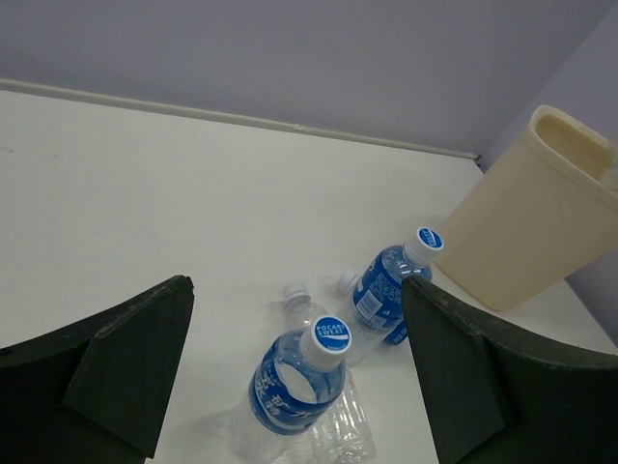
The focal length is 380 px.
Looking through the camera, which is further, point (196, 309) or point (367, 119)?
point (367, 119)

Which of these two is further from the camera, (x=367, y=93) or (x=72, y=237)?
(x=367, y=93)

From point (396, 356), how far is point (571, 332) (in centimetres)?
40.0

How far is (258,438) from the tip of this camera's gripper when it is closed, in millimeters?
297

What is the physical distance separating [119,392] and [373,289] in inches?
12.37

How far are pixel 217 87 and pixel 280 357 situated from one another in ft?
1.911

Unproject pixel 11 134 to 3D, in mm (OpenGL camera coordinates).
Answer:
(-412, 141, -513)

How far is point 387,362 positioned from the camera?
0.495m

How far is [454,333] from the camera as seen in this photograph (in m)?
0.094

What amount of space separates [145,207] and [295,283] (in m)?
0.231

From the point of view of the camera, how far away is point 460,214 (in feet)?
2.015

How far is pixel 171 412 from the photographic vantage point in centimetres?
36.8

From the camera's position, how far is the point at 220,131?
0.682 m

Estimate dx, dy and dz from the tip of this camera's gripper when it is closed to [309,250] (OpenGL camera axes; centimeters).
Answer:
(0.2, -0.4, -42.2)

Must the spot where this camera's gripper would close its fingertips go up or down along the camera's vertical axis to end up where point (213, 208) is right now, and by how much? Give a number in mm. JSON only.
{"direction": "up", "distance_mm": 59}

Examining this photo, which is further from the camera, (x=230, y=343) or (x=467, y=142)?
(x=467, y=142)

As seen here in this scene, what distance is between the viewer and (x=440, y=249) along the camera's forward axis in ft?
1.131

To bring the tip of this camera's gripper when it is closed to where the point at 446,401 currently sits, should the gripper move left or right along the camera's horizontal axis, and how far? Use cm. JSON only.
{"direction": "right", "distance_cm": 4.2}

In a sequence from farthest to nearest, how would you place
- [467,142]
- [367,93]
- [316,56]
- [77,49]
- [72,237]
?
1. [467,142]
2. [367,93]
3. [316,56]
4. [77,49]
5. [72,237]

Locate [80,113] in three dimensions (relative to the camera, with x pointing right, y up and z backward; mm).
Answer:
(-363, 194, -587)

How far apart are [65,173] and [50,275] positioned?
6.45 inches

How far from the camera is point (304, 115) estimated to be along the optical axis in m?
0.795

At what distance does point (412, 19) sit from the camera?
68.6 cm

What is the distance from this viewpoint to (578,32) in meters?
0.793

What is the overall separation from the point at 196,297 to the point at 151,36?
436mm

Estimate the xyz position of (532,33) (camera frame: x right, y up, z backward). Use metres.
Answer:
(0.455, 0.420, -0.770)

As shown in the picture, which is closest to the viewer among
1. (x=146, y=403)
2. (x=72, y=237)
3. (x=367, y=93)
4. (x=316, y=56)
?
(x=146, y=403)
